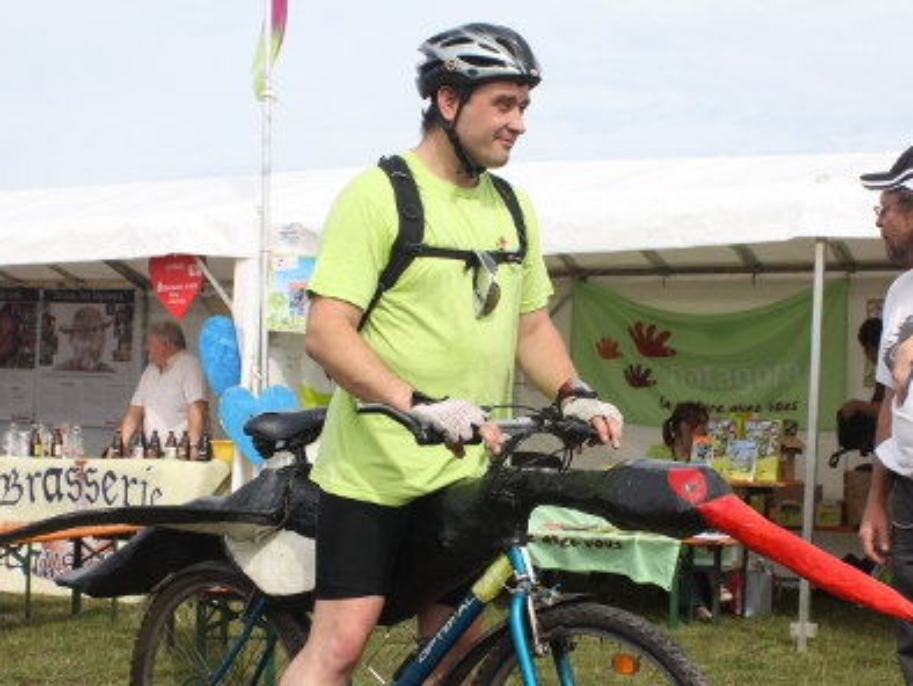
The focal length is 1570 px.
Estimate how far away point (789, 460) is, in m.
10.430
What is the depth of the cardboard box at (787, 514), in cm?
1033.6
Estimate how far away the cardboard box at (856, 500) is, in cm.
1018.0
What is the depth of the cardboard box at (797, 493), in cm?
1036.7
